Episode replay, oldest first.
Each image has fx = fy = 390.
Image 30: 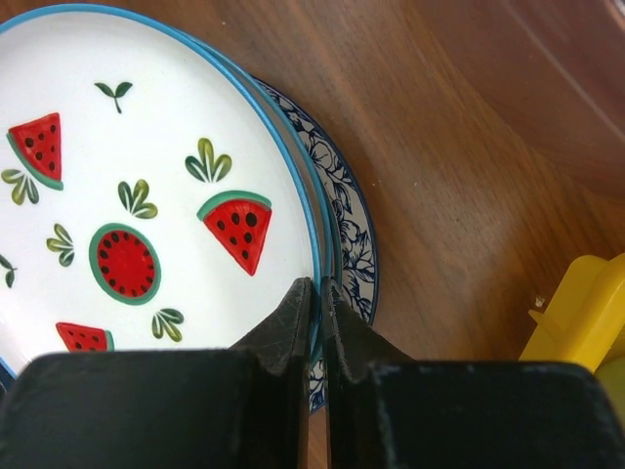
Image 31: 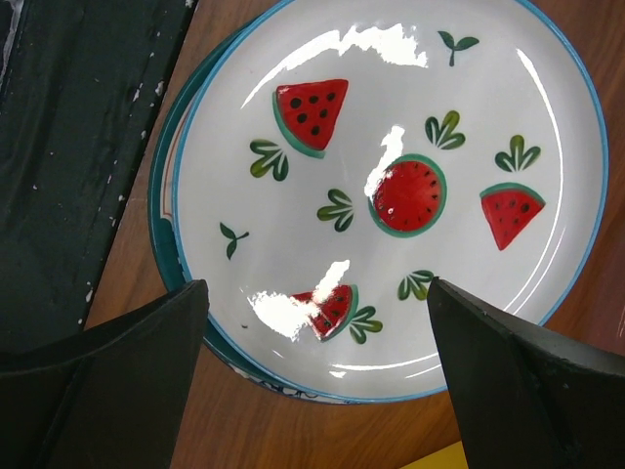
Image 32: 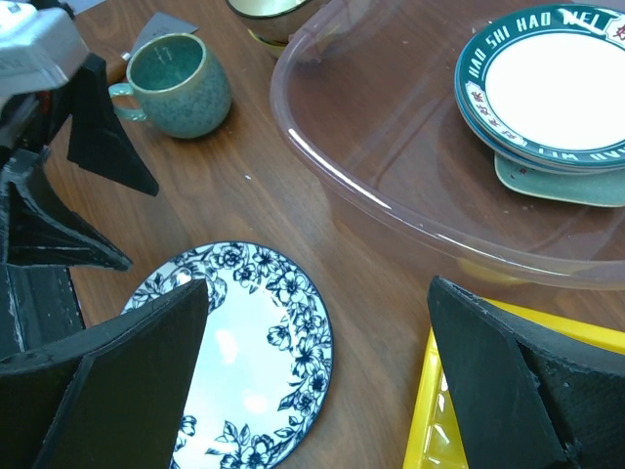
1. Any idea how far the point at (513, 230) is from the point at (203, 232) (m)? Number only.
0.324
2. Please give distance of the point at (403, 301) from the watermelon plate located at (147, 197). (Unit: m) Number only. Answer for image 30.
0.143
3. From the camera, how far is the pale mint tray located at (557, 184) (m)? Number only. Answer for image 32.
0.349
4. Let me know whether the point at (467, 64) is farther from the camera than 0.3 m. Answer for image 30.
Nope
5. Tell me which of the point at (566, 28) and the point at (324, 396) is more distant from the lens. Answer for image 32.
point at (566, 28)
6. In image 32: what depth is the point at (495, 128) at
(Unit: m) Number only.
0.351
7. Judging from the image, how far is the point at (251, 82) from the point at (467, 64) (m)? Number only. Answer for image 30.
0.107
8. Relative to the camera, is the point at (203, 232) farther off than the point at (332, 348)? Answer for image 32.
Yep
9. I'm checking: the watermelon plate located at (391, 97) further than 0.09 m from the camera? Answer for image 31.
Yep
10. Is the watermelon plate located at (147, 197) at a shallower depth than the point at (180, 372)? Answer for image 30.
Nope
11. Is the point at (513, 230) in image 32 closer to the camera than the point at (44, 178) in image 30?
Nope
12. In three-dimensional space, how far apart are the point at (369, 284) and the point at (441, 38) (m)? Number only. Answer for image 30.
0.126
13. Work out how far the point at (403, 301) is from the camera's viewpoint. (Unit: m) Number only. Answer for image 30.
0.216
